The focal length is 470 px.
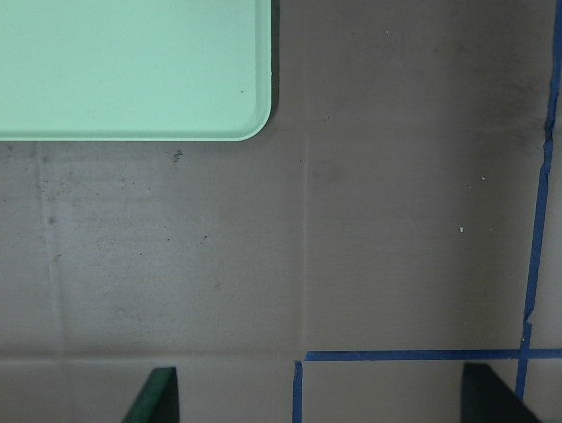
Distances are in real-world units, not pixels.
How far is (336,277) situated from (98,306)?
0.240 metres

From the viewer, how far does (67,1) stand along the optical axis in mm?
407

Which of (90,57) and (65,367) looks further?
(65,367)

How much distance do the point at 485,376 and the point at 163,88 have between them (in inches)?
14.61

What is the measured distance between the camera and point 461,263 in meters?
0.466

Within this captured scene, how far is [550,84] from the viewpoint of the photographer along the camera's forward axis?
17.00 inches

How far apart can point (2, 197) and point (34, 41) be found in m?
0.148

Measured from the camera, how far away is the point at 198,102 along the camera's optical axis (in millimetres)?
428

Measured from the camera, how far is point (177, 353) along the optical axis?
0.480 metres

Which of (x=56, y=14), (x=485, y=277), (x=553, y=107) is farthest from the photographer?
(x=485, y=277)

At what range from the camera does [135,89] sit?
1.391 feet

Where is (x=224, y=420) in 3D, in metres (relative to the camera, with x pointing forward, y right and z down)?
(0.497, -0.060, 0.222)

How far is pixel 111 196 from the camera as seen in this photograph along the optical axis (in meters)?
0.445

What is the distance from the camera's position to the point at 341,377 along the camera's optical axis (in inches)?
19.27

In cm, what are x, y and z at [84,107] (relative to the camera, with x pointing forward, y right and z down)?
(42.5, -17.9, -9.5)

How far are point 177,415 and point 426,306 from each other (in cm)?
37.5

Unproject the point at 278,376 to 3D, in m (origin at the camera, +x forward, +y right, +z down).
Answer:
(0.488, -0.002, 0.171)

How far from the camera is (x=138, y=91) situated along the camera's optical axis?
0.424 meters

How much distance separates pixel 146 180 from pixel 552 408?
0.490 m

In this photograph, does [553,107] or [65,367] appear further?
[65,367]

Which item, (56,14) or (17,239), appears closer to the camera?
(56,14)

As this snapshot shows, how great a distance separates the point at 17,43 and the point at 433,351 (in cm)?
49.6

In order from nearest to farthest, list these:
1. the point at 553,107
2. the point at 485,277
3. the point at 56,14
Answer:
the point at 56,14 < the point at 553,107 < the point at 485,277
